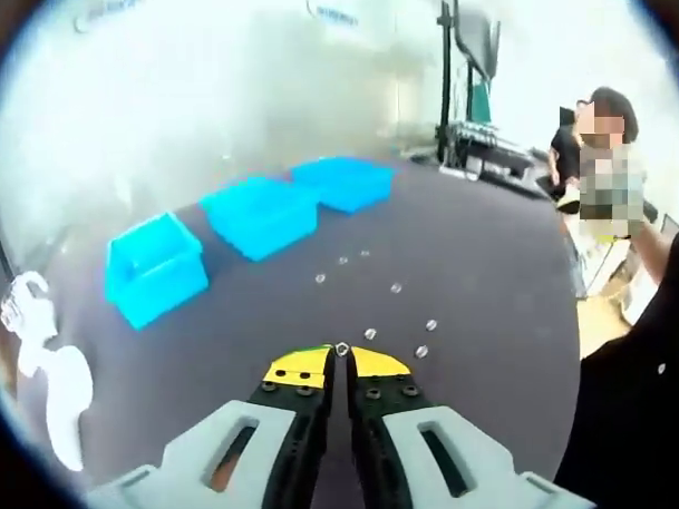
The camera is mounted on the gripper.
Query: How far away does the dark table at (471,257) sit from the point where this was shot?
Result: About 275 mm.
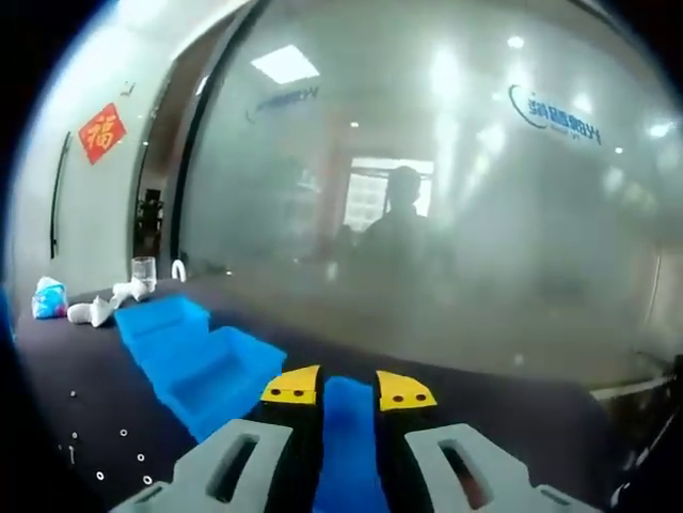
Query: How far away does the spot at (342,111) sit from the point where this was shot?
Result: About 388 mm.
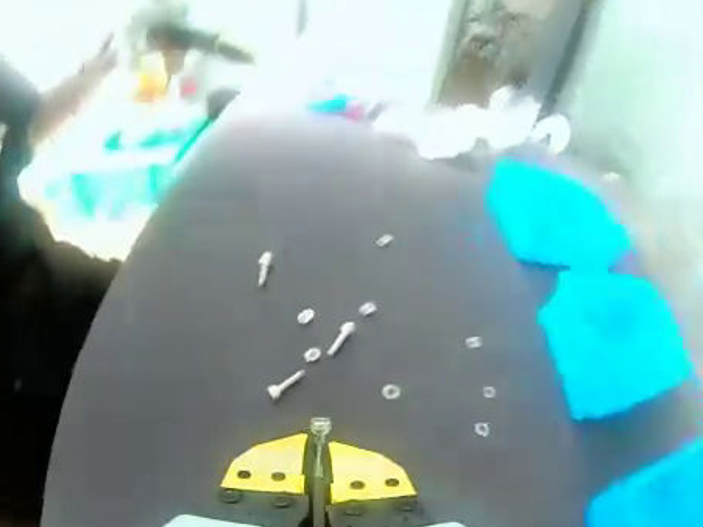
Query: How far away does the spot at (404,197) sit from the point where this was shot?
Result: About 349 mm.
